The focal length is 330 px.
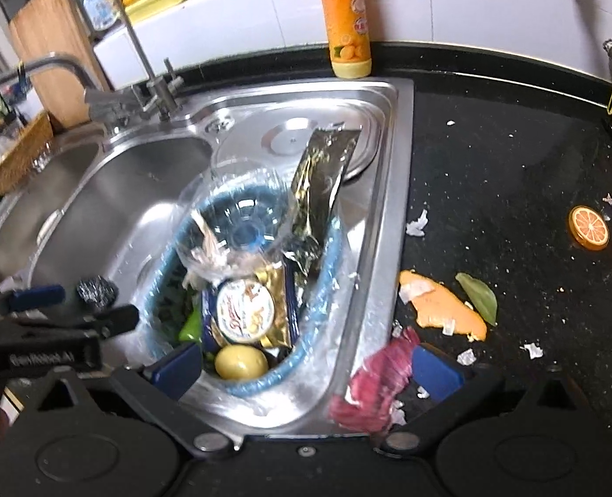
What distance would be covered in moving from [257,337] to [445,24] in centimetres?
43.7

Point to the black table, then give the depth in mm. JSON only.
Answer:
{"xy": [513, 152], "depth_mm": 270}

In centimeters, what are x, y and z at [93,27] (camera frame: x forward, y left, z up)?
(45.7, 44.4, 47.6)

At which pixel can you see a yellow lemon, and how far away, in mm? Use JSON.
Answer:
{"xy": [240, 362], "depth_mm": 238}

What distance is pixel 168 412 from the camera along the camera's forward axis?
6.1 cm

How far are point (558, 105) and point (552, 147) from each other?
11.1 cm

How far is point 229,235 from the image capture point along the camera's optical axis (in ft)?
1.051

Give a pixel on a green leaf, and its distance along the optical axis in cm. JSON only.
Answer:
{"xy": [480, 300], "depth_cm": 19.9}

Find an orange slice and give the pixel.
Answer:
(590, 228)

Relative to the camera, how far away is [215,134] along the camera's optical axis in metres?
0.428

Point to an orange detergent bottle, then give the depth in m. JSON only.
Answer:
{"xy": [348, 30], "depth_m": 0.333}

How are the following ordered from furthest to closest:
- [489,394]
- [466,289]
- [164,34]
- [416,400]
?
[164,34] → [466,289] → [416,400] → [489,394]

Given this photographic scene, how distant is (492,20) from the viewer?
292 mm

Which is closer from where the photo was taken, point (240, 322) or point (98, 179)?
point (240, 322)

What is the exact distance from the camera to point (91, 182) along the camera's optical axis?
0.482m

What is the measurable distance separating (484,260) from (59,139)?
0.957m

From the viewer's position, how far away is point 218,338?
0.259 meters

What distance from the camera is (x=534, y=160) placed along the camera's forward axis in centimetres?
25.8

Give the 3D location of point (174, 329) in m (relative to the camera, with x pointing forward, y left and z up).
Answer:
(0.300, 0.131, -0.080)

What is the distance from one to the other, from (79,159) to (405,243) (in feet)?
2.436

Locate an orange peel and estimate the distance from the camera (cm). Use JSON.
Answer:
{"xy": [447, 310], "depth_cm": 20.0}

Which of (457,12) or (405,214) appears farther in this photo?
(457,12)

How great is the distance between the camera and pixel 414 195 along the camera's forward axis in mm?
265
